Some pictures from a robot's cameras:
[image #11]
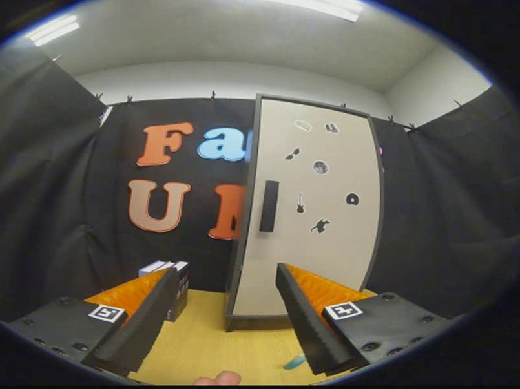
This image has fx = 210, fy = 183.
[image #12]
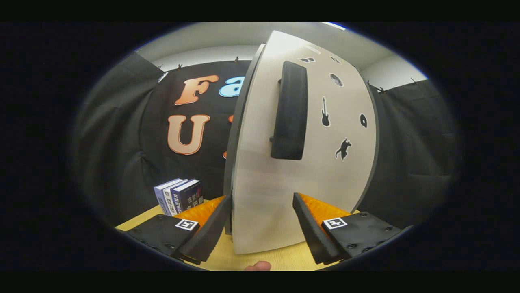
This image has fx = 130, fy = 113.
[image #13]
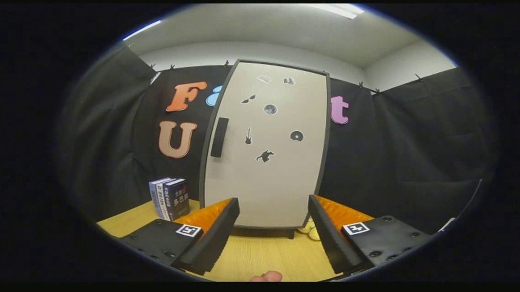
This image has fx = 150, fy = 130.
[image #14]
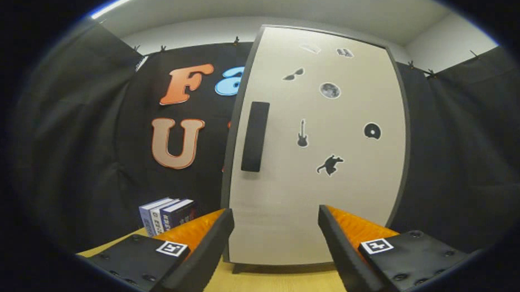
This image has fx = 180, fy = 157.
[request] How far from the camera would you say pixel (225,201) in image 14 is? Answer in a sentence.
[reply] The range from the camera to pixel (225,201) in image 14 is 35.3 centimeters.
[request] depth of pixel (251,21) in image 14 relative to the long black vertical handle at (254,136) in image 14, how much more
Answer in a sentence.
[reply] The extra depth of pixel (251,21) in image 14 over the long black vertical handle at (254,136) in image 14 is 146.8 centimeters.
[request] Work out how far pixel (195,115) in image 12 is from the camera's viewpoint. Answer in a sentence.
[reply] The distance from the camera to pixel (195,115) in image 12 is 74.0 centimeters.
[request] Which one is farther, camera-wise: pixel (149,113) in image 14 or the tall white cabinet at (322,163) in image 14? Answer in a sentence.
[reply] Of the two, pixel (149,113) in image 14 and the tall white cabinet at (322,163) in image 14, the farther is pixel (149,113) in image 14.
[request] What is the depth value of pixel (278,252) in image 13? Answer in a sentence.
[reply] The distance from the camera to pixel (278,252) in image 13 comes out to 42.6 centimeters.
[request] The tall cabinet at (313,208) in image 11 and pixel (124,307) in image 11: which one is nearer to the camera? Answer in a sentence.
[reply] Of the tall cabinet at (313,208) in image 11 and pixel (124,307) in image 11, the camera is closer to pixel (124,307) in image 11.
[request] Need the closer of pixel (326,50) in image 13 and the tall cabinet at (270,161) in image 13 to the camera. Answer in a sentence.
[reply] Of pixel (326,50) in image 13 and the tall cabinet at (270,161) in image 13, the lower depth value goes to the tall cabinet at (270,161) in image 13.
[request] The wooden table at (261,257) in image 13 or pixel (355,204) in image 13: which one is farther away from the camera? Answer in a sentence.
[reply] From the camera's viewpoint, the farther of the wooden table at (261,257) in image 13 and pixel (355,204) in image 13 is pixel (355,204) in image 13.
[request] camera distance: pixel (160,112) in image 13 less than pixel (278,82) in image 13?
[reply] No.
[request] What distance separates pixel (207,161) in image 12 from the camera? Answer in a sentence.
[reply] Relative to the camera, pixel (207,161) in image 12 sits at a depth of 75.2 centimeters.
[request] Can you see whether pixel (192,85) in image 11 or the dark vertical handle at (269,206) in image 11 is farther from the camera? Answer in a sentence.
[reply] Between pixel (192,85) in image 11 and the dark vertical handle at (269,206) in image 11, the greater distance from the camera belongs to pixel (192,85) in image 11.
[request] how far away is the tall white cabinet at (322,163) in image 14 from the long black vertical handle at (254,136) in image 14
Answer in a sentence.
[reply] The distance from the long black vertical handle at (254,136) in image 14 to the tall white cabinet at (322,163) in image 14 is 14.9 centimeters.
